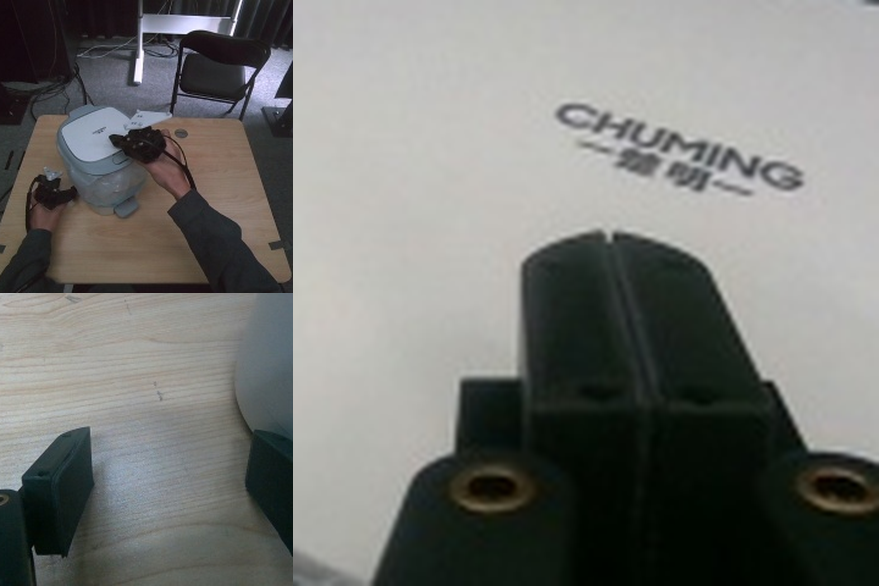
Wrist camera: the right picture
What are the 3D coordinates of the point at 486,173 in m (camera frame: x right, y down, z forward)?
(-0.015, -0.018, 0.151)

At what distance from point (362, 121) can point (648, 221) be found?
47mm

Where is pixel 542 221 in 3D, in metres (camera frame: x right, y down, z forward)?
(-0.006, -0.010, 0.146)

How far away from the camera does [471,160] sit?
15.3cm

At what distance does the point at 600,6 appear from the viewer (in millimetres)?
188

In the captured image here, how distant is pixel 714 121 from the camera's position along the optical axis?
167 mm

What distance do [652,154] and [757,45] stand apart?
0.128 feet

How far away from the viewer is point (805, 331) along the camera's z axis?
0.137 meters

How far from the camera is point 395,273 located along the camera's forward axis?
0.133 m

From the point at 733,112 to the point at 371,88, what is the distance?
58 mm

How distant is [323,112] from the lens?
0.157 metres

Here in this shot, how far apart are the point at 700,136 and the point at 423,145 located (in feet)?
0.142

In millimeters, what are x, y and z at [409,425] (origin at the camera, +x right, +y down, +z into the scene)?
(-20, 15, 117)

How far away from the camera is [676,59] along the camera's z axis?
0.178m

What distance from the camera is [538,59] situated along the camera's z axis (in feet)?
0.570

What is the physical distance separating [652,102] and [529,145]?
24 mm

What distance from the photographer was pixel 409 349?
0.410ft

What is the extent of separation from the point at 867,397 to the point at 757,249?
0.027 m
